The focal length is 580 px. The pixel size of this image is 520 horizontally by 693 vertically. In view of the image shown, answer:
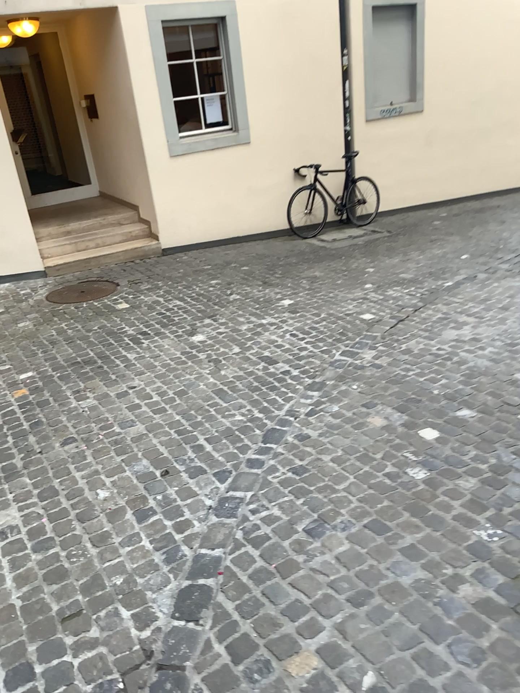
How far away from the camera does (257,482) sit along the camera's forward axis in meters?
2.67

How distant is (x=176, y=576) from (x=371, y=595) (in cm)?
71

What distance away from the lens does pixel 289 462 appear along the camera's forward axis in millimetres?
2797

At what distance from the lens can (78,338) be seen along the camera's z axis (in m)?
4.60

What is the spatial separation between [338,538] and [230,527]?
447 millimetres

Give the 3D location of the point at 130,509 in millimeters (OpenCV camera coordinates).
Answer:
(-567, 749, 2539)

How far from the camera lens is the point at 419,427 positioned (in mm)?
3010

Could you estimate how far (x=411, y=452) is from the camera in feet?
9.16

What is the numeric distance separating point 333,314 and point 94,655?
3410 millimetres

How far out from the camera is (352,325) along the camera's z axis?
14.9ft

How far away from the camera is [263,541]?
2268 mm

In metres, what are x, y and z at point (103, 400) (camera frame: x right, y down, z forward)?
(-0.96, 0.38, 3.54)

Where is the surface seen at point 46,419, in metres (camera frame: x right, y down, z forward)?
(-1.25, 0.47, 3.38)

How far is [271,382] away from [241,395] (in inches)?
9.9

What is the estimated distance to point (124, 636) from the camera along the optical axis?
1901mm

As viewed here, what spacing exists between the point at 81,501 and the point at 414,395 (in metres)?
1.92

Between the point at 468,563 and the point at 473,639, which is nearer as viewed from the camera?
the point at 473,639

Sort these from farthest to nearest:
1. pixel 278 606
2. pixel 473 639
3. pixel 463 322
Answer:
pixel 463 322 > pixel 278 606 > pixel 473 639

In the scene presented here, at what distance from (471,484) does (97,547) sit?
5.22 feet

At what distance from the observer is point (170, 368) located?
12.9 feet

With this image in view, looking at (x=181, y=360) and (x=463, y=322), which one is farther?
(x=463, y=322)

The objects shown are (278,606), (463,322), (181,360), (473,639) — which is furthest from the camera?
(463,322)

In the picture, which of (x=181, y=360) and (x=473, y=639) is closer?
(x=473, y=639)
